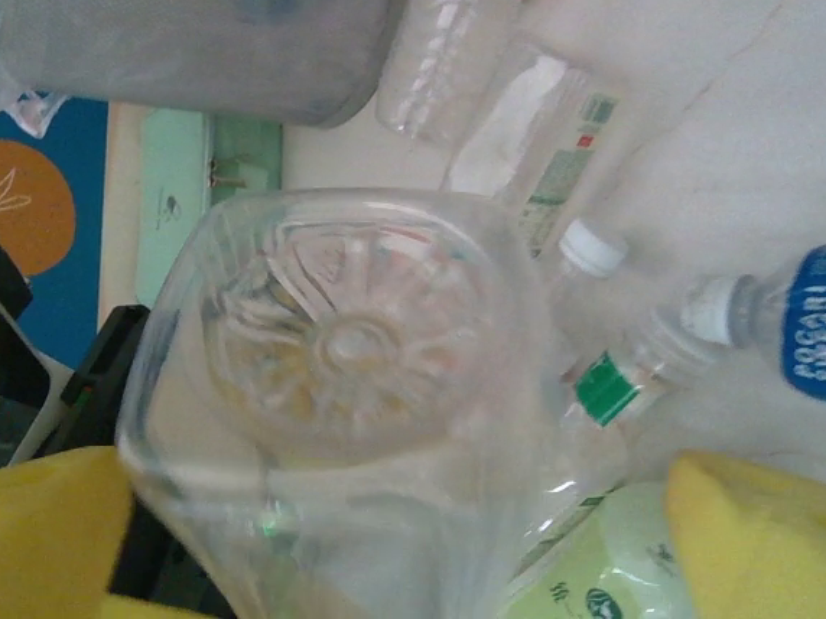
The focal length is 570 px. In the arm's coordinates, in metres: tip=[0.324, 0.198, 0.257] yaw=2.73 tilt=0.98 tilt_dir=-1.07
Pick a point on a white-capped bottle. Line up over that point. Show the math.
White-capped bottle: pixel (790, 315)
Where the gripper would land: (810, 373)
Offset right in the picture ≈ 0.009 m (as if seen from straight overhead; perspective puts the point's pixel left of the landing spot)
Offset up in the picture ≈ 0.027 m
Picture right, in the arm's axes = (cos(yaw), sin(yaw)) = (cos(2.73), sin(2.73)) = (-0.916, 0.400)
Picture up, in the arm's axes = (-sin(yaw), cos(yaw)) = (-0.400, -0.916)
Move = offset right * picture right + offset up * picture up = 0.009 * (-0.916, 0.400) + 0.027 * (-0.400, -0.916) = (-0.019, -0.021) m
Goal = tip + move = (0.324, 0.198) + (-0.019, -0.021) = (0.305, 0.177) m
Length of the move = sqrt((-0.019)^2 + (-0.021)^2) = 0.028 m
Lined up before moving (within 0.02 m)? 0.028 >= 0.02, so no
